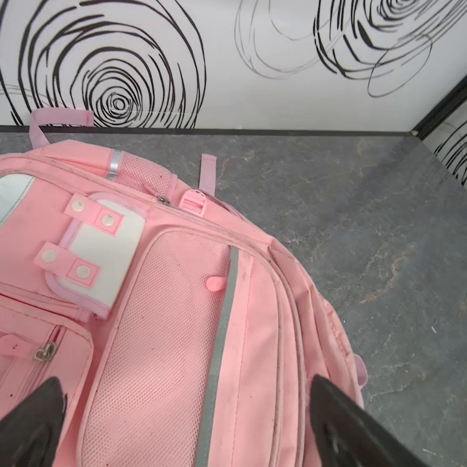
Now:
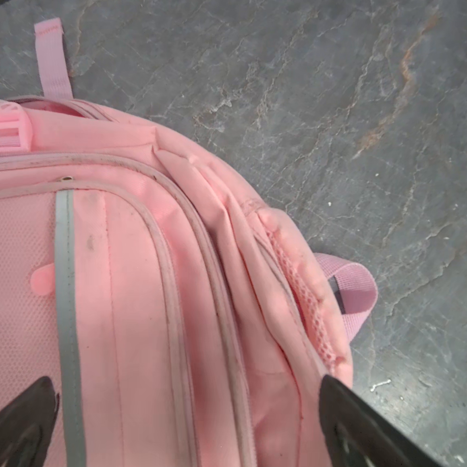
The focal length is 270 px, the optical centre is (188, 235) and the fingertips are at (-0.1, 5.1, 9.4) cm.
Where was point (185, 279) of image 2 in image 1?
[284, 315]
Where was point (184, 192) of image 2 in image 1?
[284, 274]
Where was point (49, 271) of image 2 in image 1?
[219, 280]
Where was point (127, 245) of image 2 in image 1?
[261, 285]
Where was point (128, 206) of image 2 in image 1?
[264, 267]
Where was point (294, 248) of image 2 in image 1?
[338, 324]
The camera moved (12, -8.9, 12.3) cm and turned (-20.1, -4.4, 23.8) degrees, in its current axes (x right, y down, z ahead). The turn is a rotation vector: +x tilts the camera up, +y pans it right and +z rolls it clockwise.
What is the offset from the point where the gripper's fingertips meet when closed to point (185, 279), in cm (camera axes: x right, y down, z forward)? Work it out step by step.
Match in image 1: (284, 315)
Lens distortion: small
With the camera's turn undone = (284, 315) rotated by (20.1, 4.4, -23.8) degrees = (311, 171)
Parallax in x = 311 - 185 = 126 px
Pixels from centre = 311 - 188 = 123 px
Depth = (focal length * move right - pixels from centre * move ahead) / parallax = (270 * 12 - 123 * 12.3) / 126 = (3240 - 1512.9) / 126 = 1727.1 / 126 = 13.7 cm
Right of the camera = (x - centre x) * depth / focal length = (185 - 188) * 13.7 / 270 = -0.2 cm
Down from the camera = (y - centre y) * depth / focal length = (279 - 235) * 13.7 / 270 = 2.2 cm
From the fingertips = (right, down, depth) - fingertips = (-0.2, 2.2, 13.7) - (-0.1, 5.1, 9.4) = (-0.1, -2.9, 4.3) cm
If I closed now, would that point be between the fingertips? no
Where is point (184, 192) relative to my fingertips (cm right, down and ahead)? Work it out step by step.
Match in image 1: (284, 274)
Lens distortion: small
With the camera's turn undone = (284, 274) rotated by (20.1, 4.4, -23.8) degrees = (300, 130)
Parallax in x = 300 - 184 = 116 px
Pixels from centre = 300 - 188 = 112 px
Depth = (focal length * move right - pixels from centre * move ahead) / parallax = (270 * 12 - 112 * 12.3) / 116 = (3240 - 1377.6) / 116 = 1862.4 / 116 = 16.1 cm
Right of the camera ≈ -0.3 cm
Down from the camera ≈ -2.3 cm
From the fingertips = (right, down, depth) - fingertips = (-0.3, -2.3, 16.1) - (-0.1, 5.1, 9.4) = (-0.2, -7.4, 6.7) cm
If I closed now, would that point be between the fingertips? no
